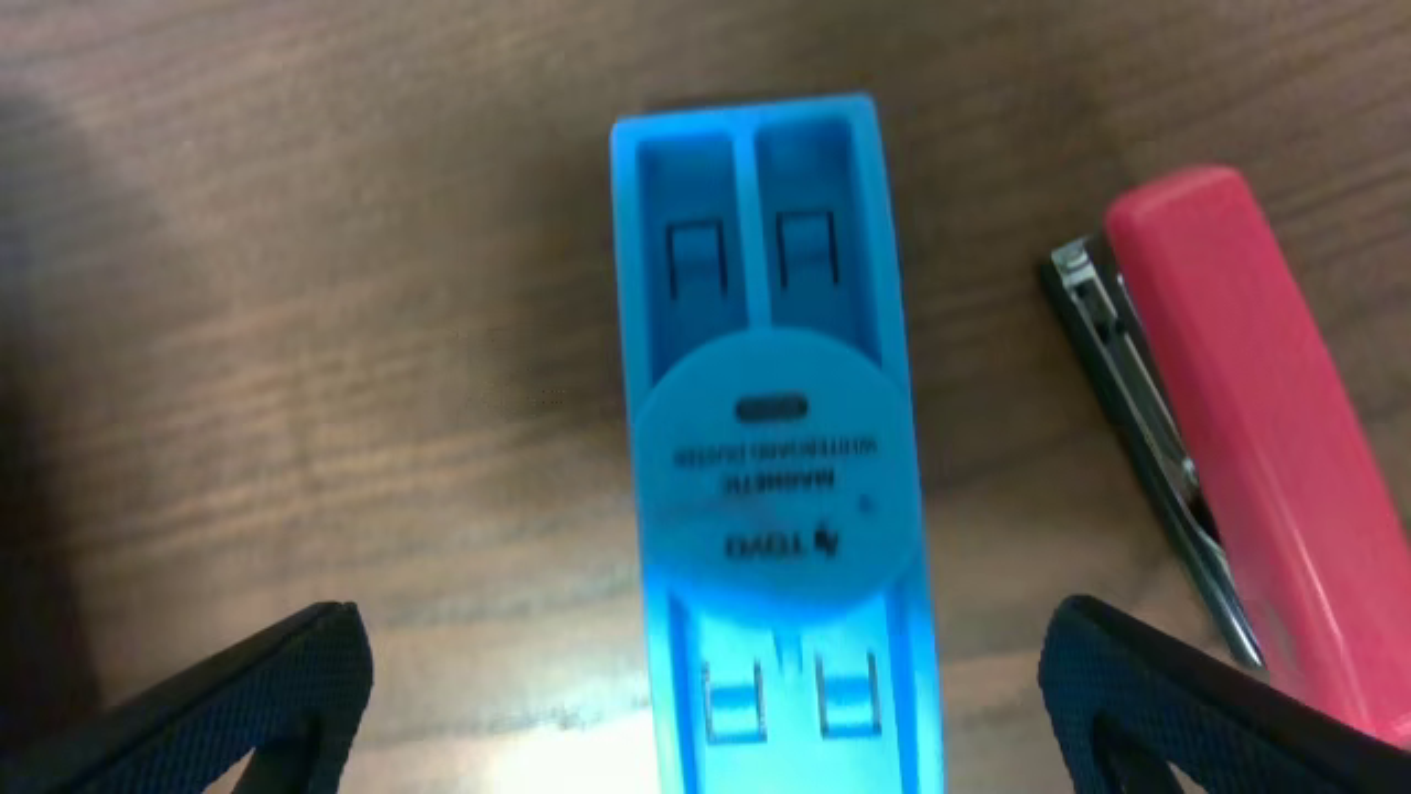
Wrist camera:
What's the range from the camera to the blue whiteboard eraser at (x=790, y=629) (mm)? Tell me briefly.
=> Somewhere near 125 mm.
